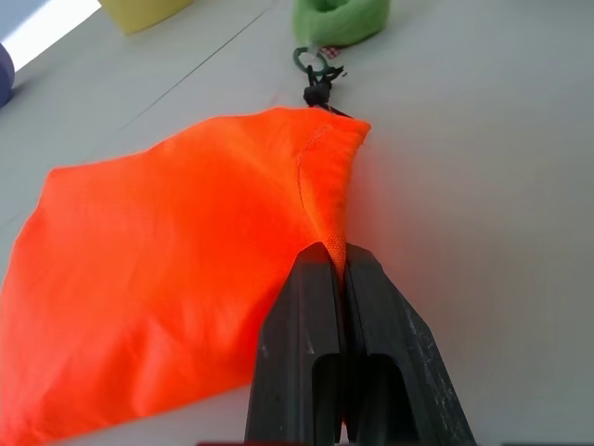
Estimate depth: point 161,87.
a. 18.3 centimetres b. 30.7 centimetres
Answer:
b.
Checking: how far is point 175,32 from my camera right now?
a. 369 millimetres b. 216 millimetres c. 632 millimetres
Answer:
a.
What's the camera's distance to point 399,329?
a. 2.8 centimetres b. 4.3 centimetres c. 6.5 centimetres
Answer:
c.
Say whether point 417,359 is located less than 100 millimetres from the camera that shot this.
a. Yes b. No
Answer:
a.
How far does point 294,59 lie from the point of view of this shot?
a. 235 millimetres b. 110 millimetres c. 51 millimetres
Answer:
a.
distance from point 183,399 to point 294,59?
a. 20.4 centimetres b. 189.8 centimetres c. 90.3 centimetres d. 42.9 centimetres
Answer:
a.
